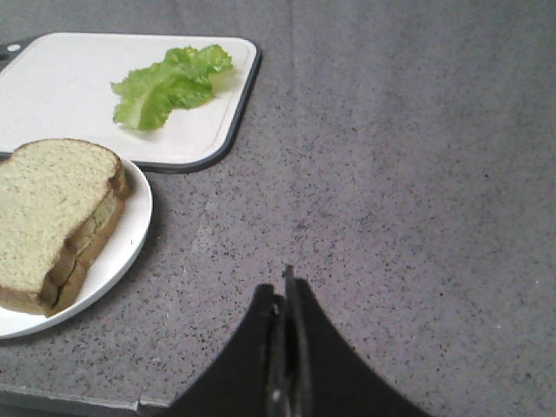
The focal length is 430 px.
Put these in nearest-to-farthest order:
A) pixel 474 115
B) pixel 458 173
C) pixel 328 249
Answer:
1. pixel 328 249
2. pixel 458 173
3. pixel 474 115

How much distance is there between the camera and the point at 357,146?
1.335 ft

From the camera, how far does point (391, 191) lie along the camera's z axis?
0.366 metres

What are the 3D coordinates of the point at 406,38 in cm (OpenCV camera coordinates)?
(16.4, -20.0, 53.9)

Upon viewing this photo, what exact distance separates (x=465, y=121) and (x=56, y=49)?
1.620 ft

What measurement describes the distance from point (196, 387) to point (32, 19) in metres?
0.713

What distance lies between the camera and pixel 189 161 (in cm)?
39.4

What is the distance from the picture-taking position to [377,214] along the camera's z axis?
350mm

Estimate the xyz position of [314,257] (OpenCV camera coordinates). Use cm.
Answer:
(3.0, 4.5, 32.5)

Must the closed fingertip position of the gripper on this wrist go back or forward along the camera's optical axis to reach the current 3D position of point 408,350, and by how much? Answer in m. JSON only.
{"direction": "forward", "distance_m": 0.158}

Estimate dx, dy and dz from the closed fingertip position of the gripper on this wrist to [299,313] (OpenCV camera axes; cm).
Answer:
(0.2, -0.7, -2.3)

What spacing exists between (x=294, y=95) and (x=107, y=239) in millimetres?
248

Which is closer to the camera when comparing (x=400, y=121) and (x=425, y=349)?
(x=425, y=349)

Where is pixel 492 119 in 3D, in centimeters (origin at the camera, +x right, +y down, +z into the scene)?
(21.2, -7.7, 42.2)

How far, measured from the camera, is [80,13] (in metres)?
0.632

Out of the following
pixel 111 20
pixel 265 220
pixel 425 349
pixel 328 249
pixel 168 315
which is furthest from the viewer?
pixel 111 20

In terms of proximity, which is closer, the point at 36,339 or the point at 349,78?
the point at 36,339

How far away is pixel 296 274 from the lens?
12.42 inches

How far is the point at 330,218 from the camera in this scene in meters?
0.350

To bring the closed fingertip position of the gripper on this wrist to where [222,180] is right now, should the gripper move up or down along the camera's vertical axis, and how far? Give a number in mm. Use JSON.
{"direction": "up", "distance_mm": 48}

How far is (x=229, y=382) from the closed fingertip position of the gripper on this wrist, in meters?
0.048

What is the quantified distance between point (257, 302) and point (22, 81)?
0.522 meters

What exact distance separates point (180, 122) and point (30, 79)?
0.210 metres

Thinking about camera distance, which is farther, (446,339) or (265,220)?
(265,220)

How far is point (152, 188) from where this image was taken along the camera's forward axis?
1.257ft

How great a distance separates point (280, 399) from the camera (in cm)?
8.9

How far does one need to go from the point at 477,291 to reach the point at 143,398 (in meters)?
0.231
